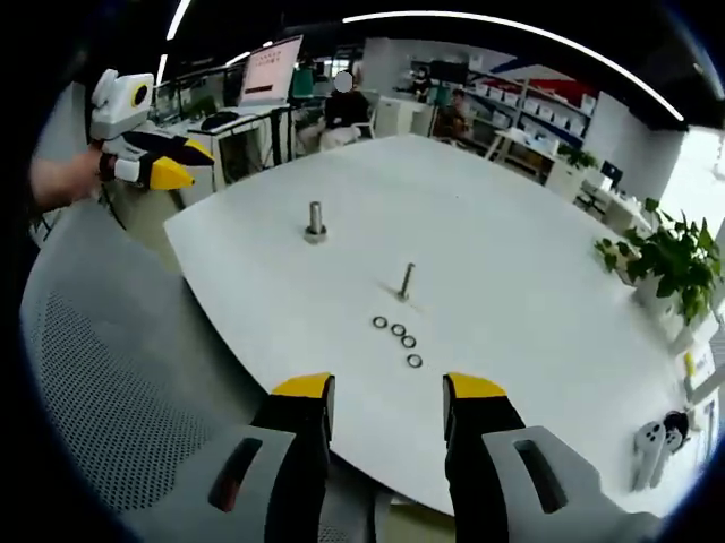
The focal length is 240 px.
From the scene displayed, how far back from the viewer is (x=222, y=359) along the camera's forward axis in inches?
9.34

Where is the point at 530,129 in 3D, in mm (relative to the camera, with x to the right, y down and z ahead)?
(3145, -2960, 3607)

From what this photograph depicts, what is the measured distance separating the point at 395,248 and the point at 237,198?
0.404 metres

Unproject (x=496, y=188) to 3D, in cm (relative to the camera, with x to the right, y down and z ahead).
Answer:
(39.3, -27.9, 70.5)

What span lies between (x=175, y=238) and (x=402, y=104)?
12.211ft

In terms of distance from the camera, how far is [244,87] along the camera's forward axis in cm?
63.2

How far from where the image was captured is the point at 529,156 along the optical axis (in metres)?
3.689

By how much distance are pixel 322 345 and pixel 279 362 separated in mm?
55

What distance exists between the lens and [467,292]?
349mm

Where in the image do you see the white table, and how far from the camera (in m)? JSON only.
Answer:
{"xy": [476, 226], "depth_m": 0.492}

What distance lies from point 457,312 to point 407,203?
303mm

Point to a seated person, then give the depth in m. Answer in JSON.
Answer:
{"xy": [344, 106], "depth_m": 2.137}

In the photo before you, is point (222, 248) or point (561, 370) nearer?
point (561, 370)

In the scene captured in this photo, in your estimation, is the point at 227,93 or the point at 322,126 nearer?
the point at 322,126

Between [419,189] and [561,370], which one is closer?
[561,370]

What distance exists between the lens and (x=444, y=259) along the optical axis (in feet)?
1.305

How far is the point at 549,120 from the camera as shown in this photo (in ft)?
10.407

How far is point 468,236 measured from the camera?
45.8 cm

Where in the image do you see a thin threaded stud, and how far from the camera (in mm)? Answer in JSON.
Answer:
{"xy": [406, 287], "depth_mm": 314}

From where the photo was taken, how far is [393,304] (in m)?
0.318
